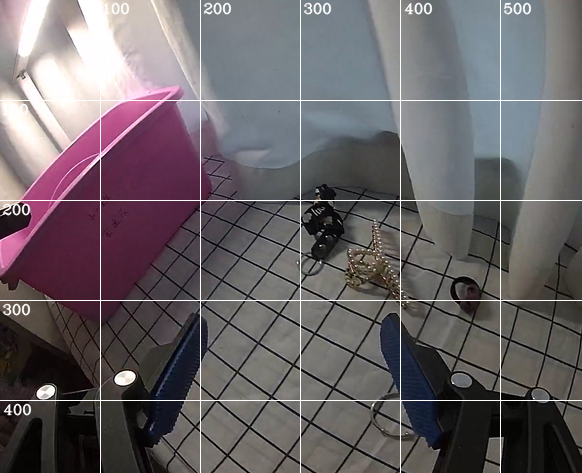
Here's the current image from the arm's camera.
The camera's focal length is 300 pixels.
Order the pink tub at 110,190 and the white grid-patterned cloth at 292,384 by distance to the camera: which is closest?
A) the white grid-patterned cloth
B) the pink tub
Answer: A)
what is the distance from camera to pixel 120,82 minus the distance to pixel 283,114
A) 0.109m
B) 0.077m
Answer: A)
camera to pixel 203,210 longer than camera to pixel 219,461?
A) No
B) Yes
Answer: B)
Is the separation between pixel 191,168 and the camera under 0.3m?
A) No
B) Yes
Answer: A)
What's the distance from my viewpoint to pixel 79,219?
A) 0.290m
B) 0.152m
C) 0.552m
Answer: A)
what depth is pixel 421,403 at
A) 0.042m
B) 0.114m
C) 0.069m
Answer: C)
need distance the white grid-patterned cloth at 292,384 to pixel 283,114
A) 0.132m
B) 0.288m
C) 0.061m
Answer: B)
